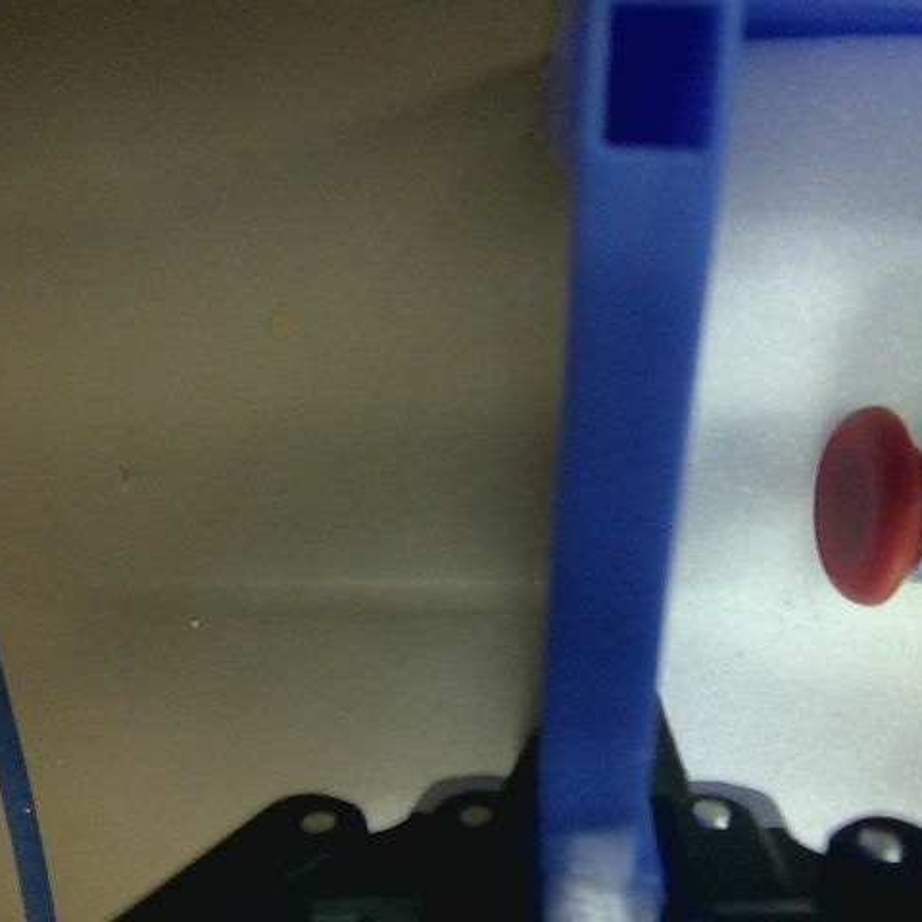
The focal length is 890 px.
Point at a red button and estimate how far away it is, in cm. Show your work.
Pixel: (871, 502)
Opposite edges: (873, 406), (873, 604)
Apparent size = 604 - 406 = 198 px
Physical size ≈ 3.6 cm
Depth = focal length × physical size / apparent size = 890 × 3.6 / 198 = 16.2 cm
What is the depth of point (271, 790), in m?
0.248
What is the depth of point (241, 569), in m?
0.225
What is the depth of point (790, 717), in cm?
20.7
